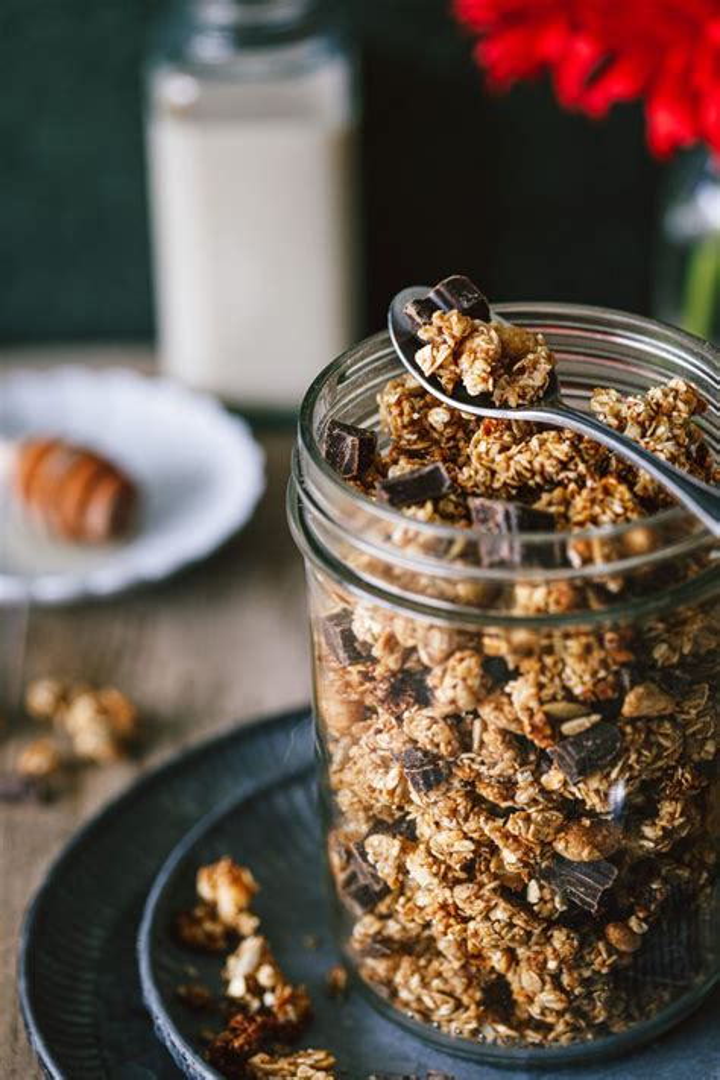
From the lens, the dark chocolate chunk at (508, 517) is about 45.2 cm away.
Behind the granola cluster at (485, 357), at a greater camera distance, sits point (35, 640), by 23.3 cm.
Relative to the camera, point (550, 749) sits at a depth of 45.9 cm.
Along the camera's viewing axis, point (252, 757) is 61.8 cm out.
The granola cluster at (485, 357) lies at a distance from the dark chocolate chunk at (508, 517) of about 4.4 cm.
